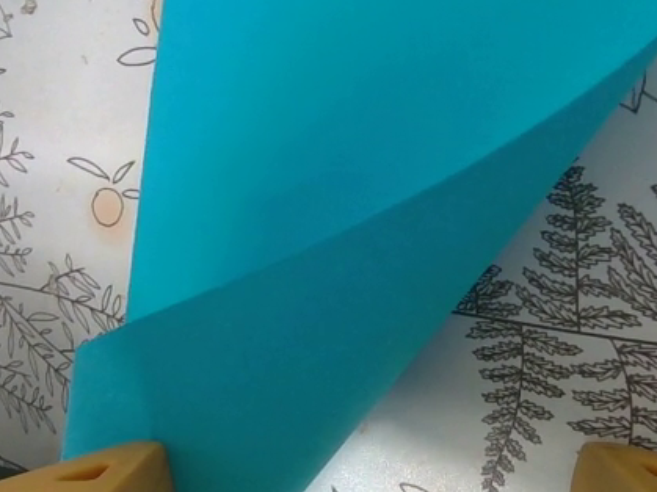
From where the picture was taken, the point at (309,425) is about 0.095 metres away.
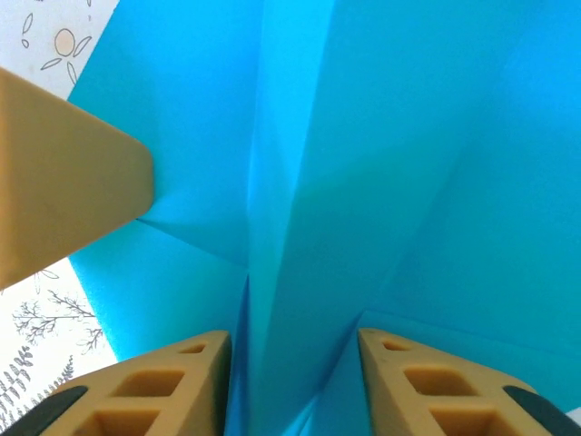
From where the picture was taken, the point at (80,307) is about 0.131 metres away.
